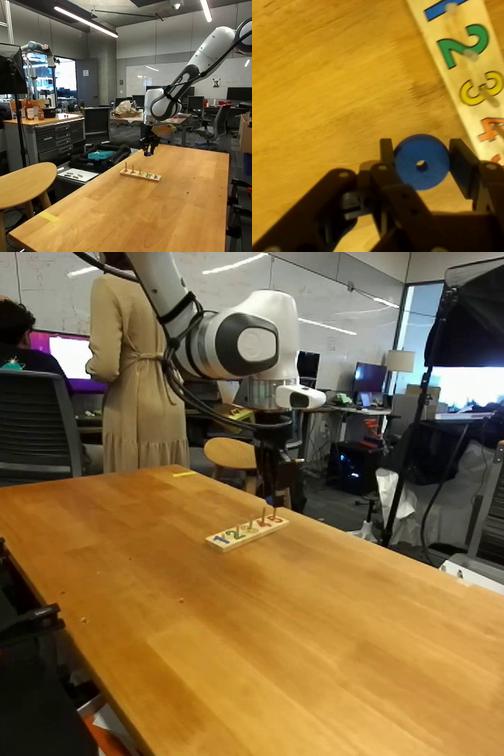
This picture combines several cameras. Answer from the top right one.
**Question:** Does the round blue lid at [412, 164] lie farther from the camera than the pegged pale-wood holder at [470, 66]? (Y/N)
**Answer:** N.

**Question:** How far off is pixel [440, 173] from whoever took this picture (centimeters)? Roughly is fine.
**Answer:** 16 centimeters.

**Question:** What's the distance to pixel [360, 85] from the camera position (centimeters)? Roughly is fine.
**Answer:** 25 centimeters.

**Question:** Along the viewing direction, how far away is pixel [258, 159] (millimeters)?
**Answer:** 285 millimeters.

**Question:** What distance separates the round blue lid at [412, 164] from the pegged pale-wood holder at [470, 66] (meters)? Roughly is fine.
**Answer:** 0.12 meters.

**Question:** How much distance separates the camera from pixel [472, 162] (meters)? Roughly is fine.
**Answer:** 0.13 meters.

